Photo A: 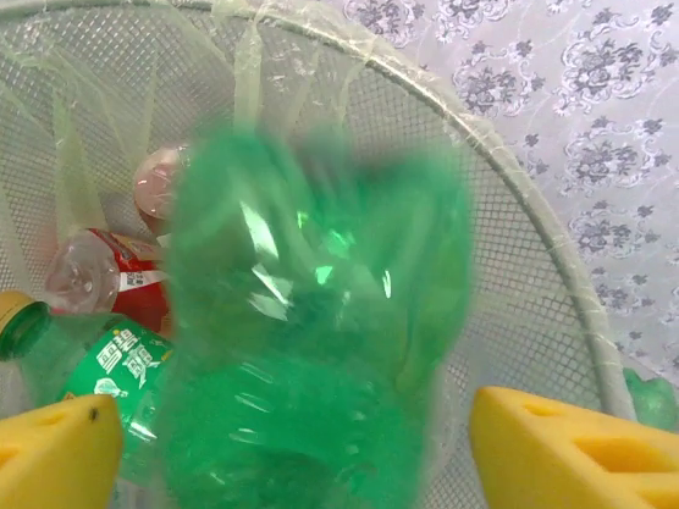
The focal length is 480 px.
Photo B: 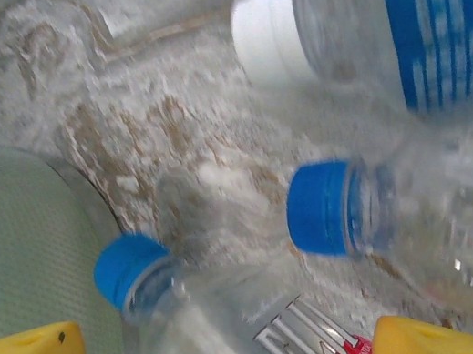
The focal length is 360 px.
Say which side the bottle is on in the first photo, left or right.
left
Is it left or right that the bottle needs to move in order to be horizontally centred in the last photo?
left
